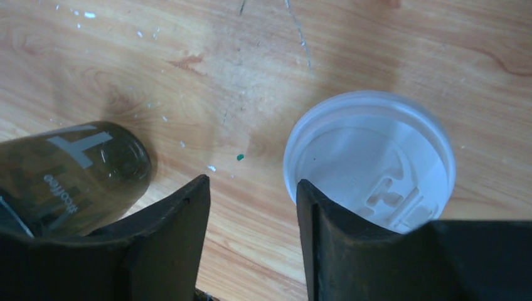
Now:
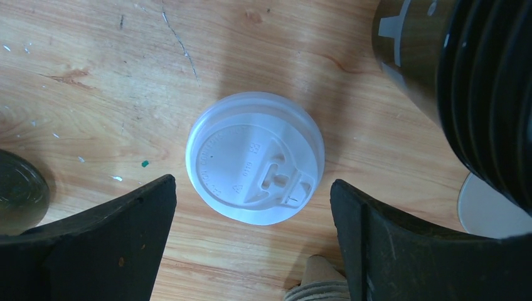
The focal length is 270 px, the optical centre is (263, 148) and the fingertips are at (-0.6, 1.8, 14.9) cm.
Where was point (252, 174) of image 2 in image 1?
[358, 187]
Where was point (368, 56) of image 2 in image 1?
out of view
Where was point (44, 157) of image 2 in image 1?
[152, 137]
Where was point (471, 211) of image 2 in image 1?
out of view
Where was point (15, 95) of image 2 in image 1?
[138, 77]
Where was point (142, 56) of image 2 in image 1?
[256, 43]
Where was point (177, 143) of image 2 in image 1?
[276, 140]
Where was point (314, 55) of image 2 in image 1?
[465, 49]
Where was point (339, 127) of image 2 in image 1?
[482, 144]
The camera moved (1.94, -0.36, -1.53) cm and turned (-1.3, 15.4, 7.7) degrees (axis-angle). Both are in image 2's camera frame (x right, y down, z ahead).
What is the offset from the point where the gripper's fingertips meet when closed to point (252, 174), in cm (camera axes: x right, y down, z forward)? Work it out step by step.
Match in image 1: (358, 187)
Lens distortion: small
With the camera's turn undone = (358, 187) rotated by (1.3, -15.4, -7.7) degrees = (285, 171)
Parallax in x = 285 - 252 = 33 px
Pixels from centre = 285 - 263 = 22 px
Depth = (focal length * move right - pixels from centre * move ahead) / parallax = (270 * 1.94 - 22 * (-1.53)) / 33 = (523.8 - (-33.66)) / 33 = 557.46 / 33 = 16.9 cm
Right of the camera = (x - centre x) * depth / focal length = (252 - 263) * 16.9 / 270 = -0.7 cm
Down from the camera = (y - centre y) * depth / focal length = (174 - 148) * 16.9 / 270 = 1.6 cm
From the fingertips = (right, down, depth) - fingertips = (-0.7, 1.6, 16.9) - (-0.6, 1.8, 14.9) = (-0.1, -0.2, 2.0) cm
Is that point where the fingertips would close? maybe
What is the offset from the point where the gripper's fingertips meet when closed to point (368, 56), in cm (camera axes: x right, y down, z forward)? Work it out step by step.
Match in image 1: out of view, so can't triangulate
Depth by eye: about 15.0 cm
Right of the camera = (x - centre x) * depth / focal length = (368 - 263) * 15.0 / 270 = 5.8 cm
Down from the camera = (y - centre y) * depth / focal length = (56 - 148) * 15.0 / 270 = -5.1 cm
From the fingertips = (right, down, depth) - fingertips = (5.8, -5.1, 15.0) - (-0.6, 1.8, 14.9) = (6.4, -6.9, 0.1) cm
Is that point where the fingertips would close? no
